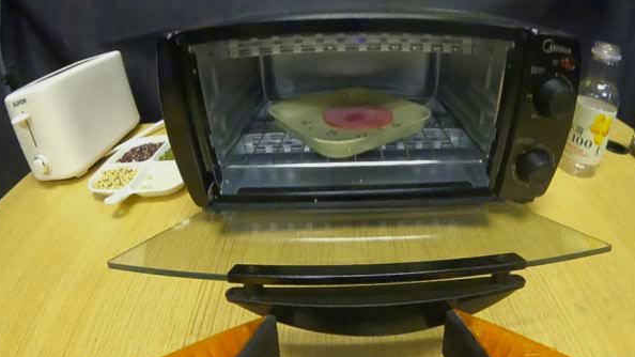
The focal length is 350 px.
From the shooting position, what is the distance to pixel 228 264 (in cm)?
26.8

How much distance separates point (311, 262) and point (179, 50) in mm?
206

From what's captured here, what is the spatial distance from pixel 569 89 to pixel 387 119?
17.4 centimetres

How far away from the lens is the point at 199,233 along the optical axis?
0.30 m

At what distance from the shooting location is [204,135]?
265 mm

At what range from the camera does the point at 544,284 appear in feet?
0.66

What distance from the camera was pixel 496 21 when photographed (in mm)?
198

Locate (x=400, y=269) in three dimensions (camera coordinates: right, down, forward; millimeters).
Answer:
(33, 43, 133)

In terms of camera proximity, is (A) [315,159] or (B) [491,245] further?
(A) [315,159]

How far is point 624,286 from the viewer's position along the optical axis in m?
0.17

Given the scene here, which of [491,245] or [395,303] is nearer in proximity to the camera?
[395,303]

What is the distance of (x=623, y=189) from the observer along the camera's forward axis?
0.911 ft

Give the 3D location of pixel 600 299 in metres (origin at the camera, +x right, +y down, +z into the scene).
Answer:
(0.206, 0.105, 0.174)

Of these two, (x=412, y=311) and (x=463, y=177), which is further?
(x=463, y=177)

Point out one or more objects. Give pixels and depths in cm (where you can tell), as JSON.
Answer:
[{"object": "white toaster", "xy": [70, 112]}, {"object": "black electric oven", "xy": [369, 107], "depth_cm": 35.3}, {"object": "small bottle", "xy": [593, 112], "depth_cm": 27.0}, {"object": "pale tray", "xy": [315, 134], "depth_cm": 30.6}]

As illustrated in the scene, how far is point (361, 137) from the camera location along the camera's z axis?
297 mm

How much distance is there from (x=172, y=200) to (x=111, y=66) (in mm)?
298

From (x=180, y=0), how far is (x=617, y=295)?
2.415ft
